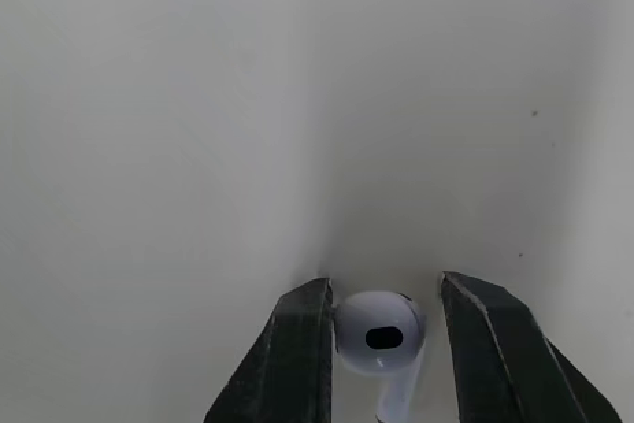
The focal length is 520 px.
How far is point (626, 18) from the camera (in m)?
0.09
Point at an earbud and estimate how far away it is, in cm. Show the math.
Position in the image: (378, 323)
Opposite edges: (343, 359), (421, 359)
Apparent size = 421 − 343 = 78 px
Actual size ≈ 1.5 cm
Depth = focal length × actual size ÷ apparent size = 520 × 1.5 ÷ 78 = 10.0 cm
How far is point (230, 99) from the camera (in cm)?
9.3
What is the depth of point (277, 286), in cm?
10.5
